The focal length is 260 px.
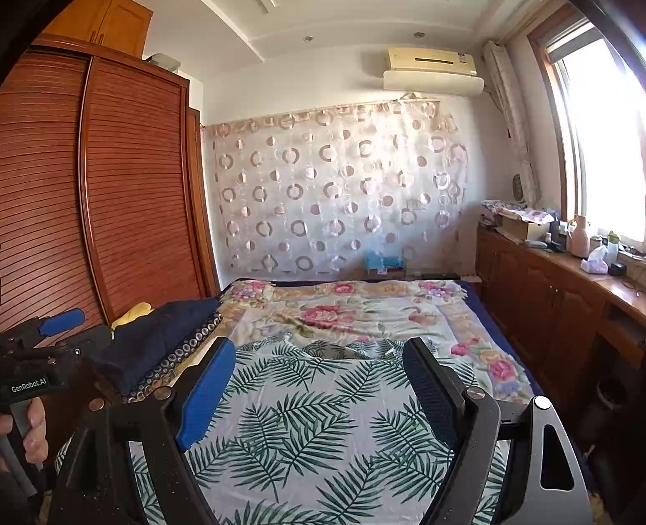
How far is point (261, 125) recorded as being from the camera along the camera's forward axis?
2029 mm

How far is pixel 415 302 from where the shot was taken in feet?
4.059

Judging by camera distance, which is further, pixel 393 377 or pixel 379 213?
pixel 379 213

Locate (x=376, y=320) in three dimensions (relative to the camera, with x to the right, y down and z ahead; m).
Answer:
(0.235, 0.254, 1.101)

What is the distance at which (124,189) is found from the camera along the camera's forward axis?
815 mm

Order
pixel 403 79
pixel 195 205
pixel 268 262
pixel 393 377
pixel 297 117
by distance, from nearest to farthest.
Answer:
pixel 393 377 < pixel 195 205 < pixel 403 79 < pixel 297 117 < pixel 268 262

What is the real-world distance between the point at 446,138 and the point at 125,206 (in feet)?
7.446

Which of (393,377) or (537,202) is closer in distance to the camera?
(393,377)

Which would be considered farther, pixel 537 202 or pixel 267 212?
pixel 267 212

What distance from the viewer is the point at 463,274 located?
207.1 cm

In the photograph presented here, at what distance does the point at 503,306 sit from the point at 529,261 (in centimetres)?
46.4

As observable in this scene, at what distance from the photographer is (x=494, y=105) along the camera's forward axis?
5.498 feet

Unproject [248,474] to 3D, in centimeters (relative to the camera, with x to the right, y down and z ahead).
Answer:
(-8.6, 24.3, 21.5)

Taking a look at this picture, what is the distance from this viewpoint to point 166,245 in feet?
3.619

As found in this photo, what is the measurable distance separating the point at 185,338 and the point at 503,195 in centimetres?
249.0

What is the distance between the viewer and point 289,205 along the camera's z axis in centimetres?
217.4

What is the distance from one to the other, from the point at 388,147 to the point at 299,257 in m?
1.221

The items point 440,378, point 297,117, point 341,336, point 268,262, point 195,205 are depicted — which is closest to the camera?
point 440,378

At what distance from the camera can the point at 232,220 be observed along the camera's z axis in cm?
227.5

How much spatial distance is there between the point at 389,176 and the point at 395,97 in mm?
733

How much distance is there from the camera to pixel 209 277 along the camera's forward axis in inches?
57.20

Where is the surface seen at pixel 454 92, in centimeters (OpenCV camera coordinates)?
(114.3, -149.3, 168.6)

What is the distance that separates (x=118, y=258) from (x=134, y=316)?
10.11 inches
